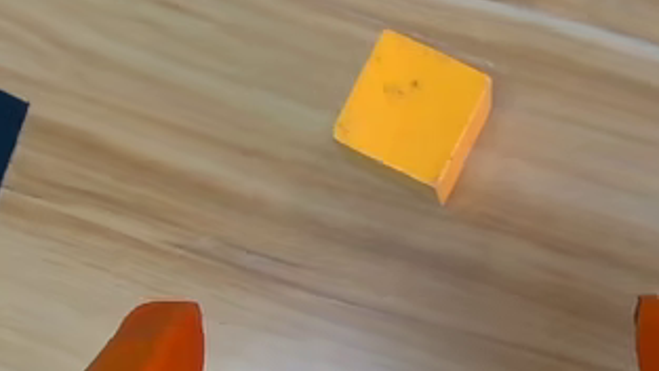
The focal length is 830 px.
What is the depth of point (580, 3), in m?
0.30
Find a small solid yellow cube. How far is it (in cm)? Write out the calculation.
Pixel: (417, 106)
Endpoints: (357, 84), (472, 142)
Span in pixels = sqrt((472 - 357)^2 + (142 - 84)^2) = 129 px
Actual span ≈ 4.2 cm
Depth = focal length * actual span / span in pixels = 830 * 4.2 / 129 = 27.0 cm
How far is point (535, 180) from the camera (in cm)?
29.7
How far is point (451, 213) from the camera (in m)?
0.30
